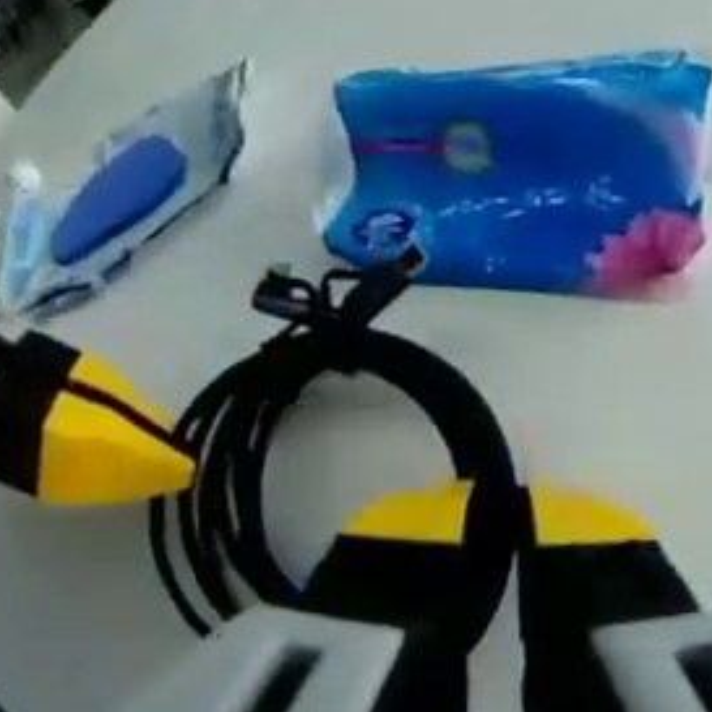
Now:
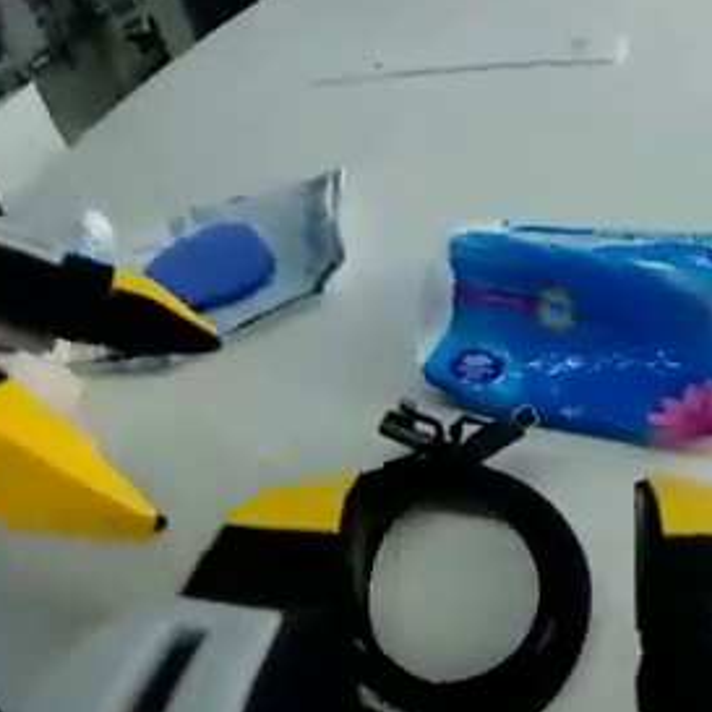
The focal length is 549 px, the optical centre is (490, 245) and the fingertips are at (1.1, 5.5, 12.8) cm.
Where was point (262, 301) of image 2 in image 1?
[172, 205]
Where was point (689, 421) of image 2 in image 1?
[637, 259]
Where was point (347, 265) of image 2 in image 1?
[249, 148]
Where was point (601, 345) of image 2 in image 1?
[524, 183]
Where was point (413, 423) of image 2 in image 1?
[288, 291]
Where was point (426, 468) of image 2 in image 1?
[312, 344]
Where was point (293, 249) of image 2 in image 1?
[202, 145]
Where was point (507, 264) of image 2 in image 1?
[402, 103]
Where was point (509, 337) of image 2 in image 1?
[418, 189]
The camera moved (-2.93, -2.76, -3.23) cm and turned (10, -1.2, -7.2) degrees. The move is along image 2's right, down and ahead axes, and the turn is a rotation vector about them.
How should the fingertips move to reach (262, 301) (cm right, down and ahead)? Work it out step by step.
In image 1: (172, 205)
Lens distortion: too large to triangulate
Estimated depth ≈ 27.7 cm
Right of the camera ≈ -12.3 cm
Down from the camera ≈ 3.0 cm
Offset = (right, down, depth) - fingertips = (-12.3, 3.0, 27.7) - (1.1, 5.5, 12.8) = (-13.4, -2.5, 14.9) cm
Between the fingers? no
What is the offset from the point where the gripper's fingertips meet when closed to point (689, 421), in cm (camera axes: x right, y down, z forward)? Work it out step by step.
In image 1: (637, 259)
Lens distortion: too large to triangulate
Estimated depth ≈ 18.6 cm
Right of the camera ≈ 7.4 cm
Down from the camera ≈ 6.5 cm
Offset = (right, down, depth) - fingertips = (7.4, 6.5, 18.6) - (1.1, 5.5, 12.8) = (6.3, 1.0, 5.8) cm
Between the fingers? no
